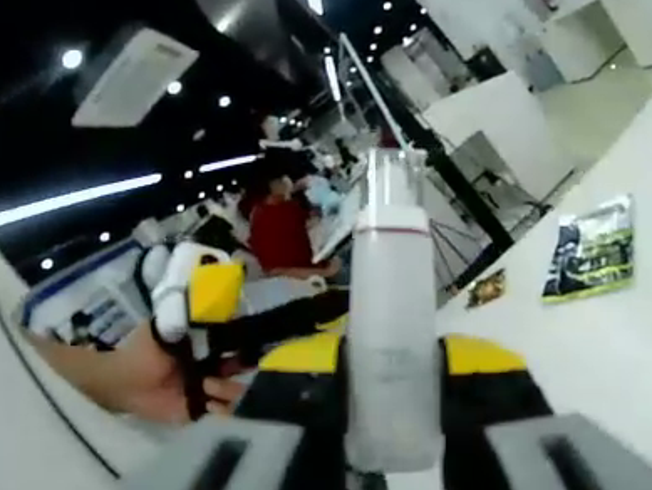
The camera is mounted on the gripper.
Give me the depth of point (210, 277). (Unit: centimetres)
18.3 centimetres
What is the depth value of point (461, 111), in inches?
68.0 inches
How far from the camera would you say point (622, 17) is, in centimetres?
148.4 centimetres
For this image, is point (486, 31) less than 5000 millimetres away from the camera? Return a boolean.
true
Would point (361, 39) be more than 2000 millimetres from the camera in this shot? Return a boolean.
true
